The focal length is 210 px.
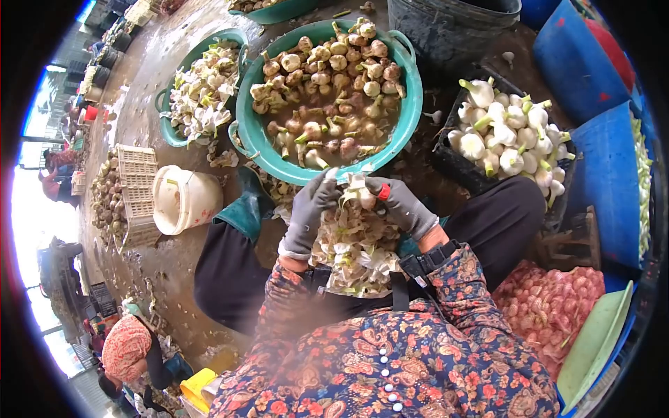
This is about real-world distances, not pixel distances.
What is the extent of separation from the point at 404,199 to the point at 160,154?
1.29 meters

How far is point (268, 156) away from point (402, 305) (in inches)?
20.60

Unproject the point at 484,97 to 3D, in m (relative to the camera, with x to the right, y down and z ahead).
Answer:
(0.347, -0.275, 0.376)

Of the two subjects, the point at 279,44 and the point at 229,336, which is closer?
the point at 279,44

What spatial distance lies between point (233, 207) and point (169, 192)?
0.41 metres

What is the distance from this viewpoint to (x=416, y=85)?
1.513ft

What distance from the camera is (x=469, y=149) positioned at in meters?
0.41

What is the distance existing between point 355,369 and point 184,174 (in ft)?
2.44

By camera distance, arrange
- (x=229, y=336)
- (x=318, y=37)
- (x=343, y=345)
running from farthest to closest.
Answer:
(x=229, y=336)
(x=318, y=37)
(x=343, y=345)

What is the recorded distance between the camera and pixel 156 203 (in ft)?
2.03

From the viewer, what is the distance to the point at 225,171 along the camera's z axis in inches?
30.16

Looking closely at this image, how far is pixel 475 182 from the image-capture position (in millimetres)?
515

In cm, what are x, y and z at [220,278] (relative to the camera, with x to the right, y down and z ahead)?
(-25.1, 14.0, 37.9)

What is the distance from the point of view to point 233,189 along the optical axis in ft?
2.51

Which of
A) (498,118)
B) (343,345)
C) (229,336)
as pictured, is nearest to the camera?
(343,345)

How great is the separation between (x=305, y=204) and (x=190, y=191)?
1.746 ft

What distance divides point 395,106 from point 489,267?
0.49 m

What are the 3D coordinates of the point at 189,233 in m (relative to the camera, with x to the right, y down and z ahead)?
(-0.725, 0.104, 0.831)

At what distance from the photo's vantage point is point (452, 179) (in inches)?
24.27

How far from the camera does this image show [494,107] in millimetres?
367

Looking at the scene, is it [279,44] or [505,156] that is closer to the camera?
[505,156]

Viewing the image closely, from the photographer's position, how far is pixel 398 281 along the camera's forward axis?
41.0 cm
